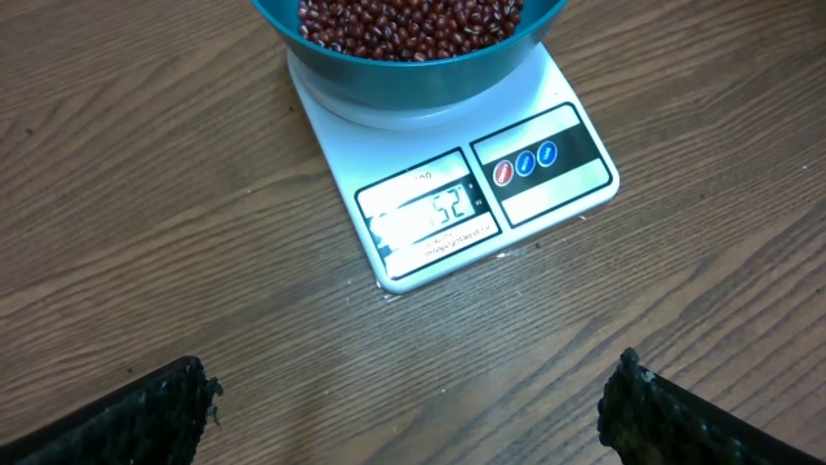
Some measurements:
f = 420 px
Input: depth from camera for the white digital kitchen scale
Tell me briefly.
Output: The white digital kitchen scale sits about 23.8 centimeters away.
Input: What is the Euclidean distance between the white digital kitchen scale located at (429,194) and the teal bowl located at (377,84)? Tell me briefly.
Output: Around 7.2 centimeters.
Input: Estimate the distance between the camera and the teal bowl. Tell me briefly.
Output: 18.6 centimeters from the camera.
